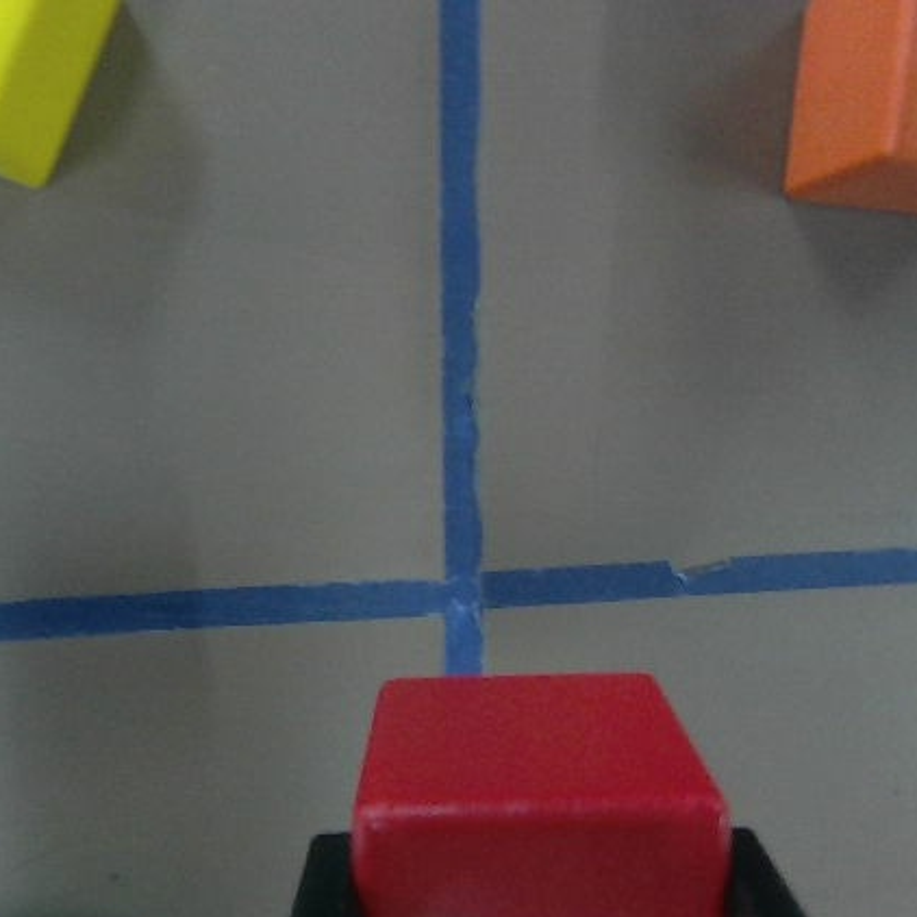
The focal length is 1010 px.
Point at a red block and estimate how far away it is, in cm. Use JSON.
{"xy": [544, 831], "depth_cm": 13.4}
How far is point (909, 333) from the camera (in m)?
0.262
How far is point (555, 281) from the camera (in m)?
0.249
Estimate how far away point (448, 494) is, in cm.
25.2
